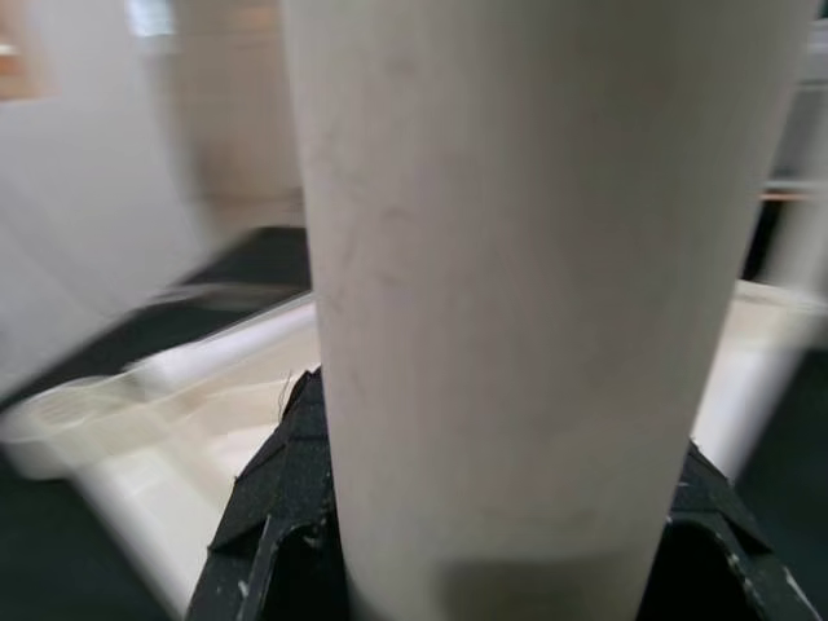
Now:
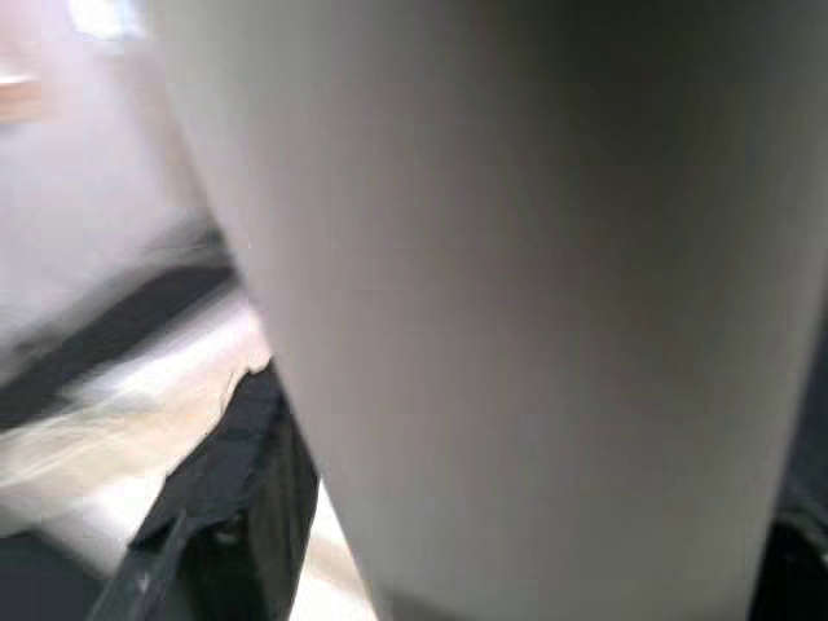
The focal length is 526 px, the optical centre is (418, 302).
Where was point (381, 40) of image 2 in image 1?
out of view
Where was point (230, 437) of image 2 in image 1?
on the gripper
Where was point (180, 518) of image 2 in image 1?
on the gripper
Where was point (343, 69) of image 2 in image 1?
out of view
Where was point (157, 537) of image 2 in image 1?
on the gripper
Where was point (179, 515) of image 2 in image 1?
on the gripper
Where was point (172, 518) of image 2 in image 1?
on the gripper
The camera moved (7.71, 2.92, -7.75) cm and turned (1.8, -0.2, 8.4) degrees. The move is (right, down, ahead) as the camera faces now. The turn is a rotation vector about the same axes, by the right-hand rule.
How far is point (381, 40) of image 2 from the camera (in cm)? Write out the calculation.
Match in image 1: out of view, so can't triangulate
Depth by eye ≈ 3.7 cm
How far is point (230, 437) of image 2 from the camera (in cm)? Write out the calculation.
Match in image 1: it moves with the camera, so can't triangulate
Depth by eye ≈ 6.7 cm
